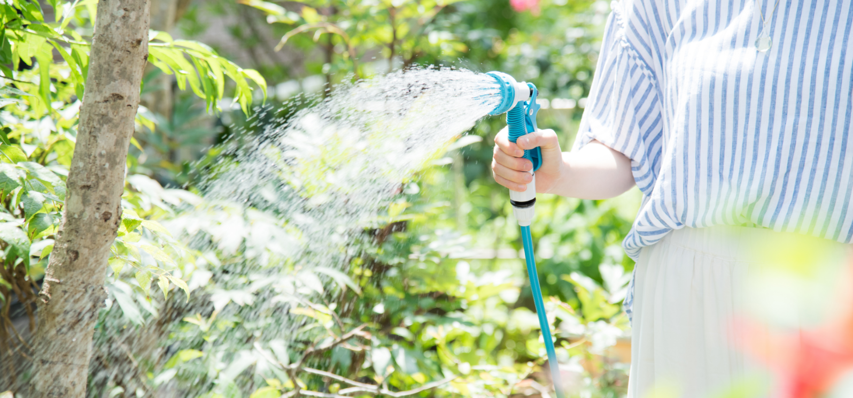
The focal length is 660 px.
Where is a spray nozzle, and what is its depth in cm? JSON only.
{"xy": [519, 128], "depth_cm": 94.4}
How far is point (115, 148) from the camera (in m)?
0.864
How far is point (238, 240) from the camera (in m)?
1.216
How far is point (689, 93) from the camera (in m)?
0.892
